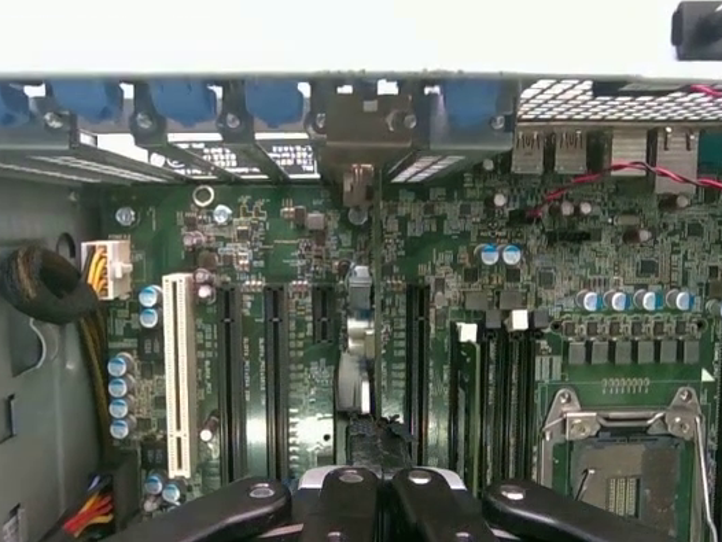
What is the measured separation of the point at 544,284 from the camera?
0.24 metres

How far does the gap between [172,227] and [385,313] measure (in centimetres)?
10.0

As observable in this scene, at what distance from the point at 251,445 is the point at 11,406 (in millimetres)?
98

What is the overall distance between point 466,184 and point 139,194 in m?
0.14

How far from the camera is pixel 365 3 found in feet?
0.27

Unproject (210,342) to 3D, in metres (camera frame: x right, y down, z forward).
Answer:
(-0.066, 0.031, 0.235)

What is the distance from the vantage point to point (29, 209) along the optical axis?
7.36 inches

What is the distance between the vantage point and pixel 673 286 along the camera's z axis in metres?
0.24

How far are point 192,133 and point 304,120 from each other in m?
0.03

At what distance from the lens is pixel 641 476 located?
9.80 inches

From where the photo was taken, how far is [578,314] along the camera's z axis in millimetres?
242

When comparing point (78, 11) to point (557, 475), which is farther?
point (557, 475)

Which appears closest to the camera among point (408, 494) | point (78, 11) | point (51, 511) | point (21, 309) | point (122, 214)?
point (78, 11)

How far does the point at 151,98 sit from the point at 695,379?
254mm

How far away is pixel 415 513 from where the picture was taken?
94 millimetres

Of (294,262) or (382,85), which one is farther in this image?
(294,262)

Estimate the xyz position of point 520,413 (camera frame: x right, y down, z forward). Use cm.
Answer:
(7.1, 6.4, 24.3)

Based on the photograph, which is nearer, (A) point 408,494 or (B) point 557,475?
(A) point 408,494

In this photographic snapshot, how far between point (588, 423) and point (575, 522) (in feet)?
0.55

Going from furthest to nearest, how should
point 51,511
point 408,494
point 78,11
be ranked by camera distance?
point 51,511
point 408,494
point 78,11

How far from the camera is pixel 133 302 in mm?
232

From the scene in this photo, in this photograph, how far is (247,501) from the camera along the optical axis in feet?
0.32

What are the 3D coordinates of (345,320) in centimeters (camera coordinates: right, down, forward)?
(-0.7, 2.1, 23.6)
